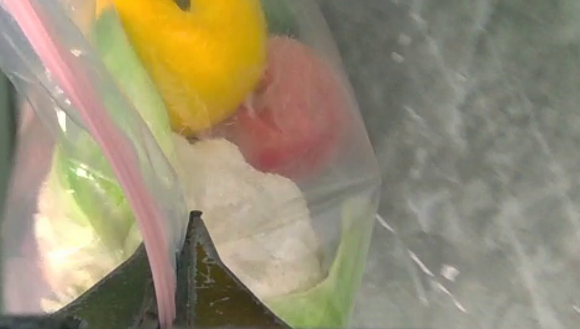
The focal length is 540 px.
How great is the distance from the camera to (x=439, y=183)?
12.14 inches

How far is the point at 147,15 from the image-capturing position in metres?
0.18

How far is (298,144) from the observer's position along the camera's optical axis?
0.811 ft

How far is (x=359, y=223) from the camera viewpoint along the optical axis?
0.31 metres

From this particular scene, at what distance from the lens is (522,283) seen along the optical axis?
0.974 feet

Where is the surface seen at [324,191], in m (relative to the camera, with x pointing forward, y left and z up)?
(0.283, -0.017, -0.014)

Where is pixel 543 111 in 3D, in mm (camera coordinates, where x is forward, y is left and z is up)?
(293, -127, 27)

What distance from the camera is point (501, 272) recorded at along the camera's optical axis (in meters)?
0.30

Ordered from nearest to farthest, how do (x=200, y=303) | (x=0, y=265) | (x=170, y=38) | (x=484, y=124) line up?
1. (x=200, y=303)
2. (x=170, y=38)
3. (x=484, y=124)
4. (x=0, y=265)

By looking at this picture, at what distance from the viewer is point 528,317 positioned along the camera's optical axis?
11.68 inches

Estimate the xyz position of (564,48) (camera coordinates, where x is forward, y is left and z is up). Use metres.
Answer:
(0.289, -0.135, 0.058)

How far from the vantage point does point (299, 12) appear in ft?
1.06

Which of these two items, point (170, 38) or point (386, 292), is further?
point (386, 292)

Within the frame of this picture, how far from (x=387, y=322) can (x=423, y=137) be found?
0.351ft

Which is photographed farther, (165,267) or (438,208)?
(438,208)

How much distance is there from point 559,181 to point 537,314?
2.73 inches

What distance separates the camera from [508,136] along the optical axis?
0.30 m

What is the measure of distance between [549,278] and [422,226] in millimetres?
65

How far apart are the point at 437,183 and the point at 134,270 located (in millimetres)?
236

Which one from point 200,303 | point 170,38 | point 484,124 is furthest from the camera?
point 484,124

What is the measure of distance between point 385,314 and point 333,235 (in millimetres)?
66

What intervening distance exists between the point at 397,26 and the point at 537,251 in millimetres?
140
